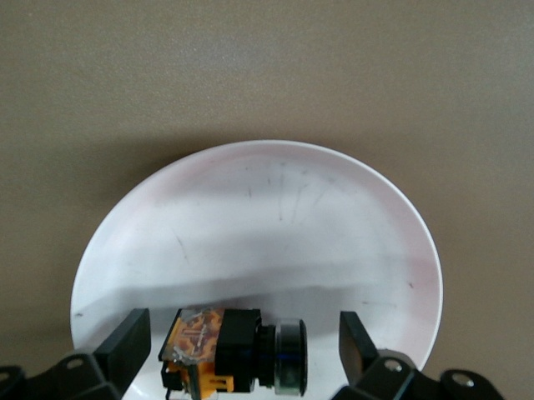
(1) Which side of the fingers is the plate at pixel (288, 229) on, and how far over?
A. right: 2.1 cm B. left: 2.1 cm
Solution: A
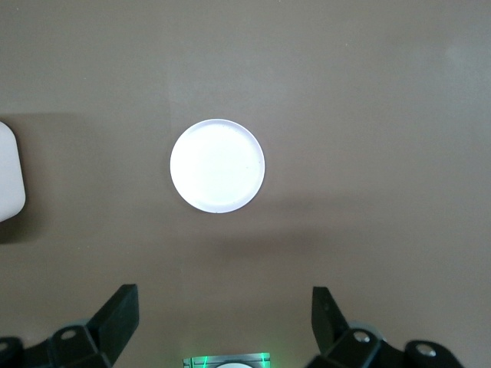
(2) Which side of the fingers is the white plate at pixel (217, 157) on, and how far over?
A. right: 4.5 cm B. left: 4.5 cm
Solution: B
